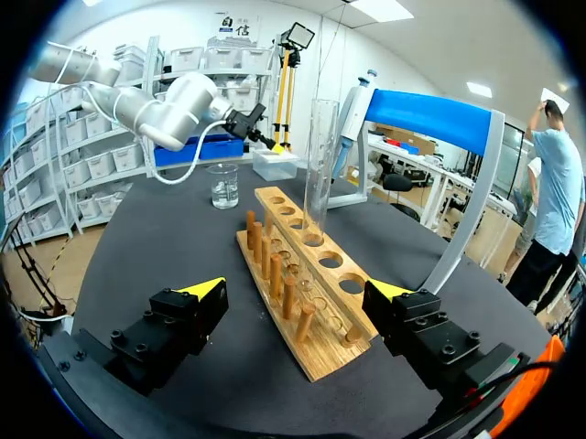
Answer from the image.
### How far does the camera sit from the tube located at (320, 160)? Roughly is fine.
15 centimeters

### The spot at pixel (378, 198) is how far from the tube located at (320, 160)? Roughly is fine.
41 centimeters

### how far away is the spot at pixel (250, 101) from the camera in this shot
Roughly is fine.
150 centimeters

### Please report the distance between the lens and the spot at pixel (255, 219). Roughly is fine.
37 centimeters

